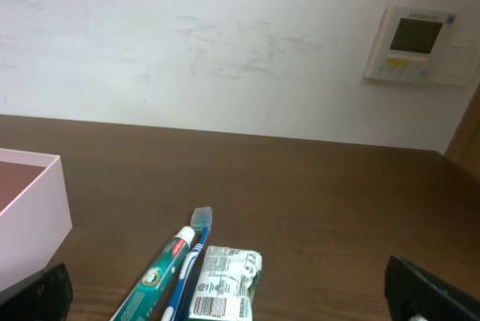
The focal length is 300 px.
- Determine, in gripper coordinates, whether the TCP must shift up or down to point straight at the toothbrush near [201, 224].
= down
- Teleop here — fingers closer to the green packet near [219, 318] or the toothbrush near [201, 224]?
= green packet
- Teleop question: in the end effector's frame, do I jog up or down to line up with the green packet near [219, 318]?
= down
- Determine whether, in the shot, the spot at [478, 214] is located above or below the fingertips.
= above
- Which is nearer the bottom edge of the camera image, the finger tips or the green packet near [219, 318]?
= the green packet near [219, 318]
